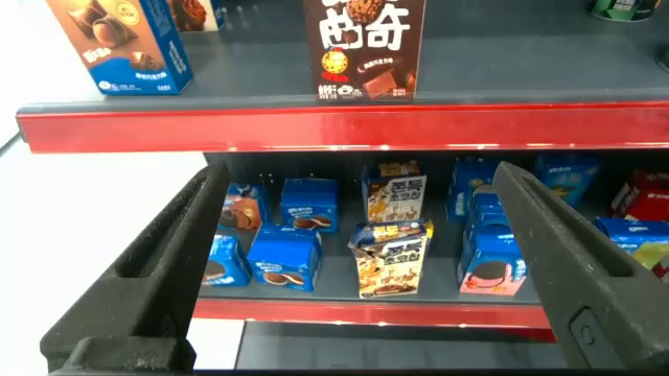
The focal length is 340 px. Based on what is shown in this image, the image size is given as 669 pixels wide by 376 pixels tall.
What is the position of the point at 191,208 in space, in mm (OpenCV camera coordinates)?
(-42, 5, 101)

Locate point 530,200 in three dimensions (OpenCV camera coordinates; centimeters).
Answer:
(6.0, 0.2, 10.3)

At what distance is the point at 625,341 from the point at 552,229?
1.23 inches

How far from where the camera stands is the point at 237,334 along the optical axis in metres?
0.850

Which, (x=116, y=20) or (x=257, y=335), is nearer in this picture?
(x=116, y=20)

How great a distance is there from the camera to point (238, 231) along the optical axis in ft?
2.227

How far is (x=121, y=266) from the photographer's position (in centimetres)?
8.0

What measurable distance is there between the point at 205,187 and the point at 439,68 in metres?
0.292

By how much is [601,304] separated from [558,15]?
1.540ft

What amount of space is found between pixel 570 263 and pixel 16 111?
45.7cm

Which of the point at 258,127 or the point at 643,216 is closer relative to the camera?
the point at 258,127

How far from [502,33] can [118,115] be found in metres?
0.414

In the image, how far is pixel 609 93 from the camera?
0.970ft

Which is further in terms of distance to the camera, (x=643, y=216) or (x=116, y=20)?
(x=643, y=216)

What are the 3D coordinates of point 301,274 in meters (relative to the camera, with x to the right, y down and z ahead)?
(-0.053, 0.135, 0.564)

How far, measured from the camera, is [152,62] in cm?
31.0

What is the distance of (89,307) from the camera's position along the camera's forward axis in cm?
7.0

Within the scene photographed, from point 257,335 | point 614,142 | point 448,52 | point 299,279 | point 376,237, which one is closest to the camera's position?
point 614,142

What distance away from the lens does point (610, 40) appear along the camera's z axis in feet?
1.188

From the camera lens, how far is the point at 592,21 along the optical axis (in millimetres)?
397

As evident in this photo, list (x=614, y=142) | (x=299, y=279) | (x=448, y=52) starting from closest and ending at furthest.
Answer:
(x=614, y=142) → (x=448, y=52) → (x=299, y=279)

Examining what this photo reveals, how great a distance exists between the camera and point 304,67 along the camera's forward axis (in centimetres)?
34.8

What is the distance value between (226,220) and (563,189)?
655mm
